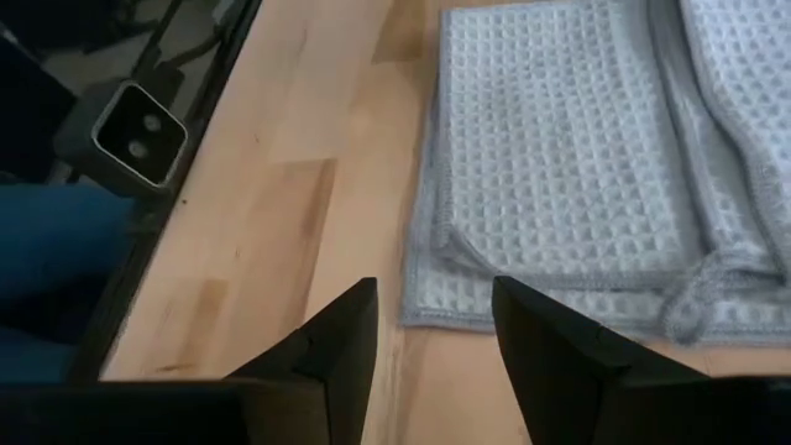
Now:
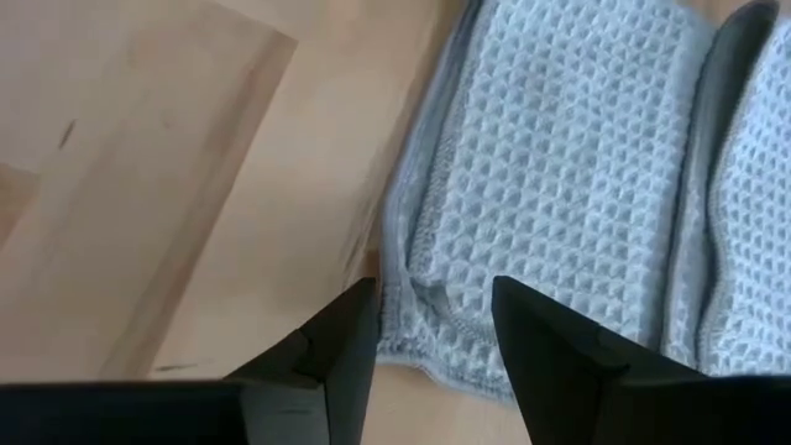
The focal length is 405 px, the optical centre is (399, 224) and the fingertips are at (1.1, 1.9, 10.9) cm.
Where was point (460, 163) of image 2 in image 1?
[457, 174]
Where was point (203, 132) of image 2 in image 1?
[297, 230]
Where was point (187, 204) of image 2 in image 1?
[296, 271]
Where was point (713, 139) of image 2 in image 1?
[684, 57]
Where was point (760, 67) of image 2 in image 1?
out of view
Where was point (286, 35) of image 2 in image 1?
[330, 158]
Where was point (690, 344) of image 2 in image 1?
[750, 225]
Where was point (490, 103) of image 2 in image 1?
[467, 129]
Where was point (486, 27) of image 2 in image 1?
[448, 88]
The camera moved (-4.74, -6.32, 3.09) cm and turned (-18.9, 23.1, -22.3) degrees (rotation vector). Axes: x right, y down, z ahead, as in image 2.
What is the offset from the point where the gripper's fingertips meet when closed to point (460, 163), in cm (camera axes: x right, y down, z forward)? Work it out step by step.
Match in image 1: (457, 174)
Lens distortion: small
Corrected for the turn = (457, 174) rotated by (18.9, -23.1, 22.3) degrees = (337, 23)
Shift in y = 23 - 163 = -140 px
Pixels from centre = 23 - 224 = -201 px
Depth = (focal length · move down - pixels from centre · move ahead) / shift = (405 · (-6.32) - (-201) · 3.09) / (-140) = (-2559.6 - (-621.09)) / (-140) = -1938.51 / (-140) = 13.8 cm
Right of the camera = (x - centre x) · depth / focal length = (460 - 399) · 13.8 / 405 = 2.1 cm
Down from the camera = (y - centre y) · depth / focal length = (163 - 224) · 13.8 / 405 = -2.1 cm
Offset = (right, down, depth) - fingertips = (2.1, -2.1, 13.8) - (1.1, 1.9, 10.9) = (1.0, -4.0, 2.9) cm
Is that point where the fingertips would close? no
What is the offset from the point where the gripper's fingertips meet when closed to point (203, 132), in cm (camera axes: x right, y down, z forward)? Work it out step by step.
Match in image 1: (297, 230)
Lens distortion: small
Corrected for the turn = (297, 230) rotated by (18.9, -23.1, 22.3) degrees = (116, -12)
Shift in y = -12 - 132 = -144 px
Pixels from centre = -12 - 224 = -236 px
Depth = (focal length · move down - pixels from centre · move ahead) / shift = (405 · (-6.32) - (-236) · 3.09) / (-144) = (-2559.6 - (-729.24)) / (-144) = -1830.36 / (-144) = 12.7 cm
Right of the camera = (x - centre x) · depth / focal length = (203 - 399) · 12.7 / 405 = -6.1 cm
Down from the camera = (y - centre y) · depth / focal length = (132 - 224) · 12.7 / 405 = -2.9 cm
Offset = (right, down, depth) - fingertips = (-6.1, -2.9, 12.7) - (1.1, 1.9, 10.9) = (-7.2, -4.8, 1.8) cm
Is that point where the fingertips would close? no
